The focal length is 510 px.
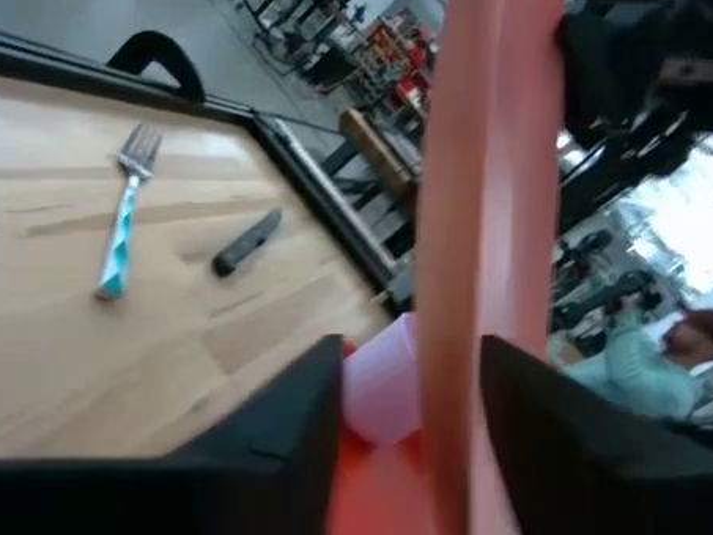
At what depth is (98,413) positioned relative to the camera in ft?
0.866

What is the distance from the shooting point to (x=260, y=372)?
0.398m

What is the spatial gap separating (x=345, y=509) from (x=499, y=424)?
31.1cm

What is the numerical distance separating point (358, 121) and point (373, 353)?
4.763ft

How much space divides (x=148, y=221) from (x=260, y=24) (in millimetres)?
5559

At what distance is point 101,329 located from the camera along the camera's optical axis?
301 millimetres

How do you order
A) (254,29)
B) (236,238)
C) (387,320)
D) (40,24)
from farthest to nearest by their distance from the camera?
(254,29) → (40,24) → (387,320) → (236,238)

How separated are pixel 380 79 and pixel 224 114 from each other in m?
5.086

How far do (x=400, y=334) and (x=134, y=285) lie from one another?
19.7cm

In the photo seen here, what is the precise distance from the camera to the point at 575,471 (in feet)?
0.211

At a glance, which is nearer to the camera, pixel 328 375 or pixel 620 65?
pixel 328 375

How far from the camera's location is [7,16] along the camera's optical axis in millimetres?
2135

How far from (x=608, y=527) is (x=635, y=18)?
29.6cm

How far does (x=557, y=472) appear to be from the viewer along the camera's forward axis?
0.227ft

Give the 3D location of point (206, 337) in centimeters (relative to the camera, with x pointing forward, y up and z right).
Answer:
(37.4, -5.1, -10.9)

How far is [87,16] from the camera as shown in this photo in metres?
2.740

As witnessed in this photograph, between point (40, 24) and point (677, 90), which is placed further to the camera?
point (40, 24)

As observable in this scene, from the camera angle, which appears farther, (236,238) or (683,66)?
(236,238)

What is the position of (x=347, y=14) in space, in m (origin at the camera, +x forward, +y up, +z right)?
(5.308, 2.626, -0.096)

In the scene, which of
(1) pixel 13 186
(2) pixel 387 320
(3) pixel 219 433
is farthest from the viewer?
(2) pixel 387 320

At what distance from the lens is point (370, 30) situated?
5296mm

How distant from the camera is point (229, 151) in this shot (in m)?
0.637

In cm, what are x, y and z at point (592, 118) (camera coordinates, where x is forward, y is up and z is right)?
(28.7, 8.5, 13.5)
